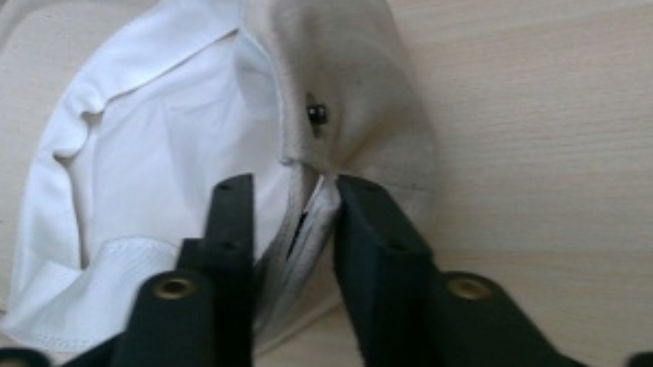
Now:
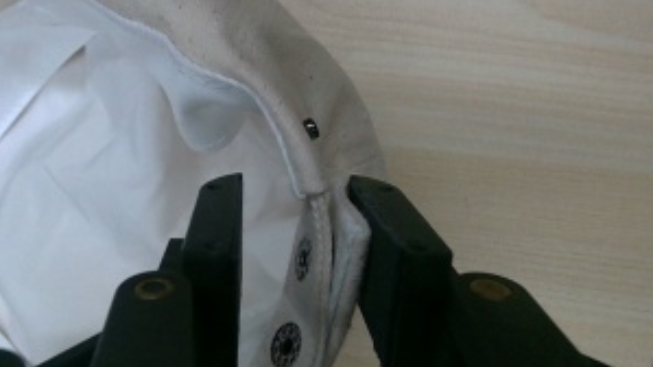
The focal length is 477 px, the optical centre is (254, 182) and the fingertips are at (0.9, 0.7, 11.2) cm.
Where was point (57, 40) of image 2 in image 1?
[222, 14]
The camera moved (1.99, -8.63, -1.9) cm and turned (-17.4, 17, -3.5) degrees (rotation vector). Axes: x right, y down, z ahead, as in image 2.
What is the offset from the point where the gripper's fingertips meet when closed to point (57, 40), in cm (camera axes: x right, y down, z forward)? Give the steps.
Match in image 1: (222, 14)
Lens distortion: small
Without the rotation = (222, 14) rotated by (17.4, -17, 3.5) degrees = (69, -204)
Disparity in y = -204 - 40 = -244 px
Pixels from centre = -204 - 182 = -386 px
Depth = (focal length * move down - pixels from centre * move ahead) / disparity = (477 * (-8.63) - (-386) * (-1.9)) / (-244) = (-4116.51 - 733.4) / (-244) = -4849.91 / (-244) = 19.9 cm
Right of the camera = (x - centre x) * depth / focal length = (57 - 254) * 19.9 / 477 = -8.2 cm
Down from the camera = (y - centre y) * depth / focal length = (40 - 182) * 19.9 / 477 = -5.9 cm
From the fingertips = (right, down, depth) - fingertips = (-8.2, -5.9, 19.9) - (0.9, 0.7, 11.2) = (-9.1, -6.6, 8.7) cm
Between the fingers? no
